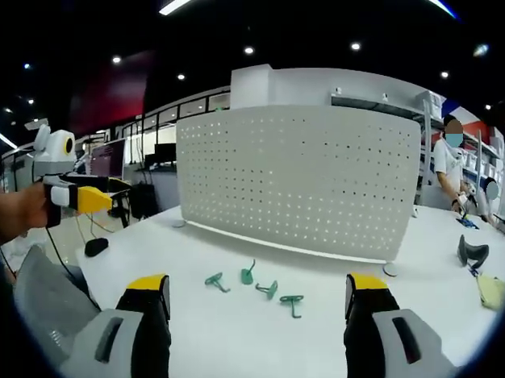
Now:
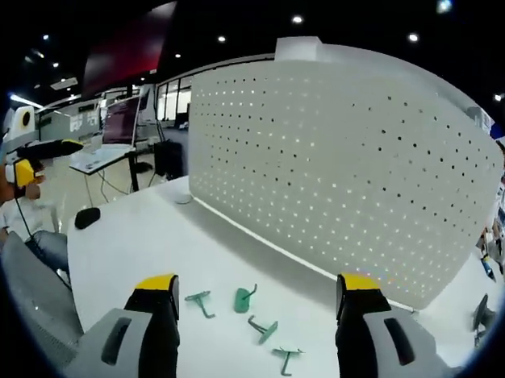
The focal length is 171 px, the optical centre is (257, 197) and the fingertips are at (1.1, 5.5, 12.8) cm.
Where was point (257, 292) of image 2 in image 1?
[255, 266]
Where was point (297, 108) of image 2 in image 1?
[258, 139]
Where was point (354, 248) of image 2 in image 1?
[326, 226]
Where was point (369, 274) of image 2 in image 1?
[344, 243]
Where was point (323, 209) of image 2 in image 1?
[297, 204]
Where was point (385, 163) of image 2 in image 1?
[332, 164]
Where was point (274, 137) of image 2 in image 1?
[243, 162]
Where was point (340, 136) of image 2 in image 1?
[294, 153]
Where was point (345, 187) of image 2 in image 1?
[309, 186]
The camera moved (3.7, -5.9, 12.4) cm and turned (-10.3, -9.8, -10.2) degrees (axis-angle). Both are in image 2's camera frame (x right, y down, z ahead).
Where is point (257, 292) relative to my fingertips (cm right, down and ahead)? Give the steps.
In image 1: (255, 266)
Lens distortion: too large to triangulate
Estimated depth ≈ 25.7 cm
Right of the camera ≈ -0.1 cm
Down from the camera ≈ 16.0 cm
Offset = (right, down, depth) - fingertips = (-0.1, 16.0, 25.7) - (1.1, 5.5, 12.8) = (-1.2, 10.5, 12.9) cm
Between the fingers? no
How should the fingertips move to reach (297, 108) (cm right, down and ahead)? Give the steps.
In image 1: (258, 139)
Lens distortion: too large to triangulate
Estimated depth ≈ 23.9 cm
Right of the camera ≈ 6.3 cm
Down from the camera ≈ -14.2 cm
Offset = (right, down, depth) - fingertips = (6.3, -14.2, 23.9) - (1.1, 5.5, 12.8) = (5.2, -19.7, 11.1) cm
Between the fingers? no
